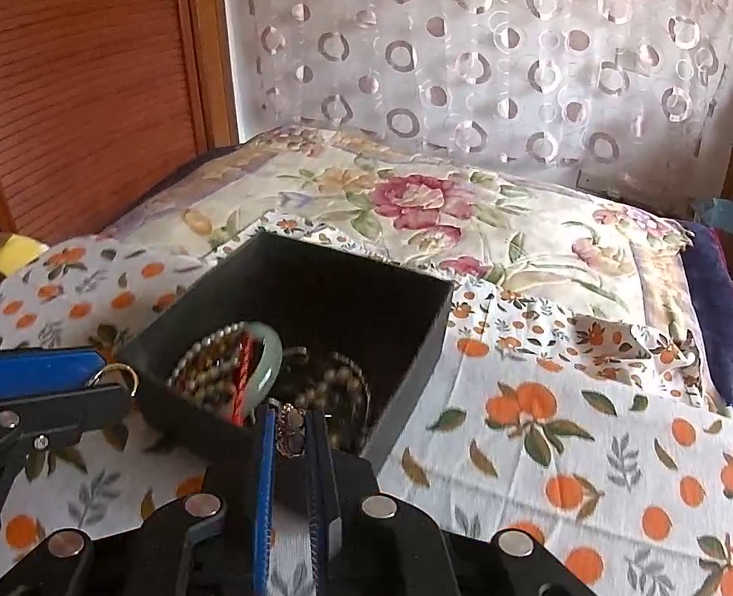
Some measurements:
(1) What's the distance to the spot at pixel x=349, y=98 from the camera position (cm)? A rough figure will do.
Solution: around 197 centimetres
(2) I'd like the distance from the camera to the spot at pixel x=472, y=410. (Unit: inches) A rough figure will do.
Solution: around 9 inches
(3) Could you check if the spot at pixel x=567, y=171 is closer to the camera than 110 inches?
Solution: yes
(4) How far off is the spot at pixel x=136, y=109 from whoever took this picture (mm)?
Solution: around 956 millimetres
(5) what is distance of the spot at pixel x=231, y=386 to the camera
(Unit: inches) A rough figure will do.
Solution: around 8 inches
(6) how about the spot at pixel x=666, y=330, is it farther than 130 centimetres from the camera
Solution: no
